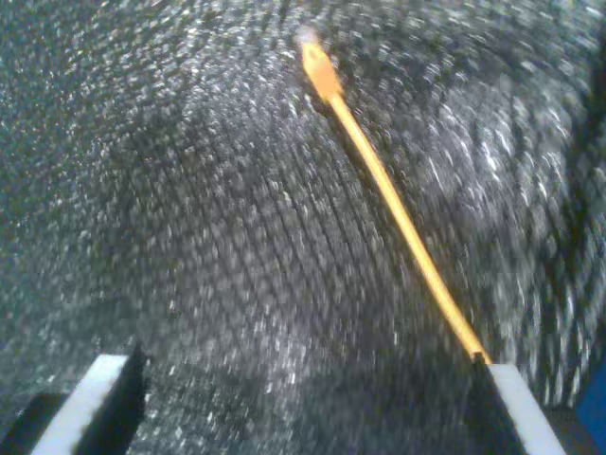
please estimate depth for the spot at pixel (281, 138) Approximately 0.290 metres.
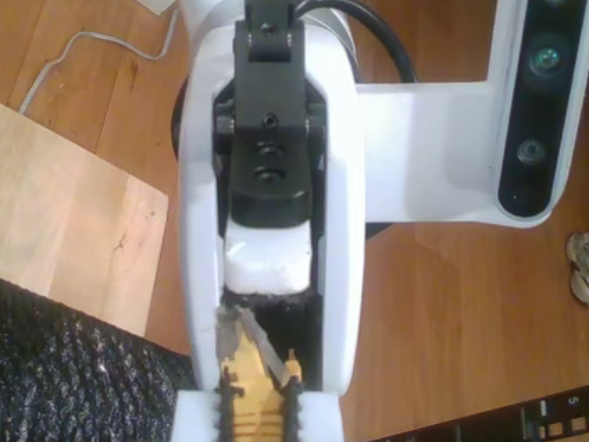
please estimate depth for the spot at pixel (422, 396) Approximately 2.153 metres.
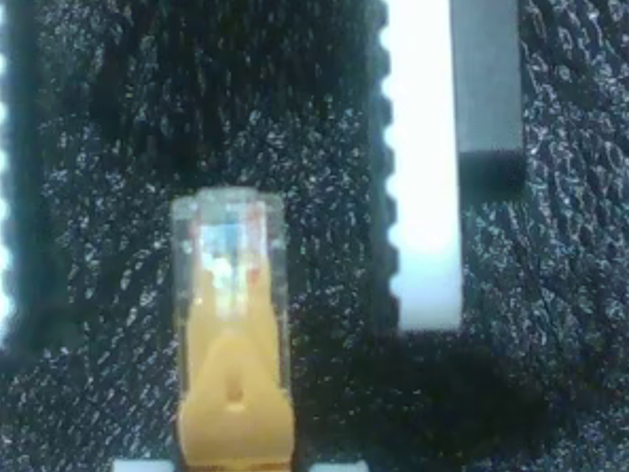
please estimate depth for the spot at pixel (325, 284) Approximately 0.436 metres.
